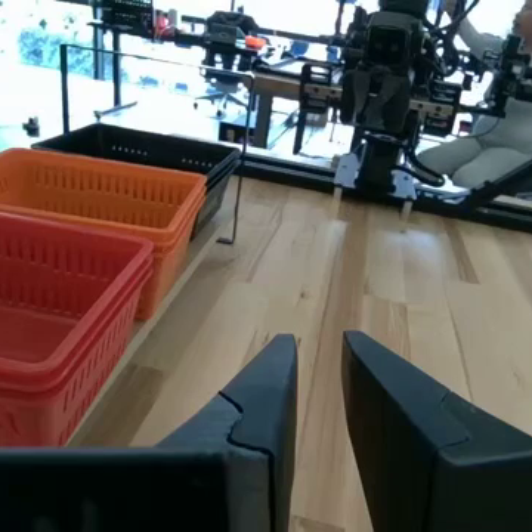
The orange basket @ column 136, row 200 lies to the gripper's left.
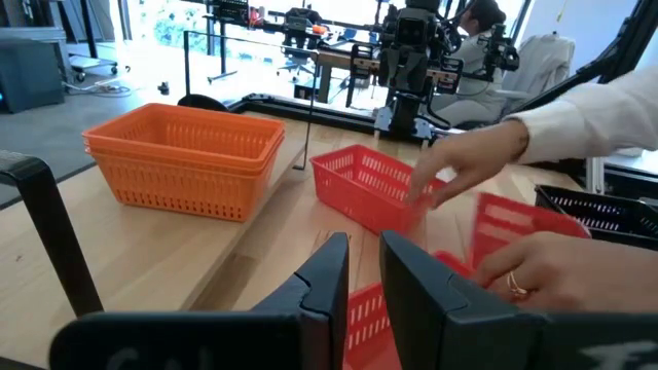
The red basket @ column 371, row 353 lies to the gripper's right.
